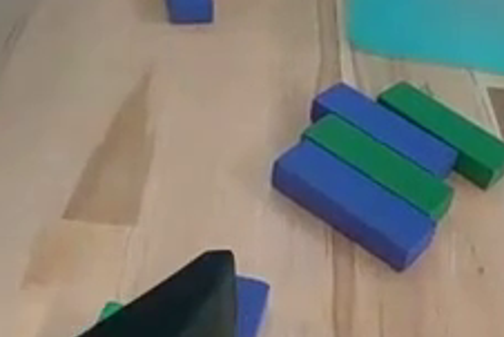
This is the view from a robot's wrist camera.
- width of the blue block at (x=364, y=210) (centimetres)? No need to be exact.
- 3 cm
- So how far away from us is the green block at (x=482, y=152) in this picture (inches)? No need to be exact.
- 14 in
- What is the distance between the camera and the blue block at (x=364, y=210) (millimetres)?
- 319 mm
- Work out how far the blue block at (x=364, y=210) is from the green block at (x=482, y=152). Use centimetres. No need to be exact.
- 8 cm
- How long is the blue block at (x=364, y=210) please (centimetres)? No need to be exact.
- 8 cm
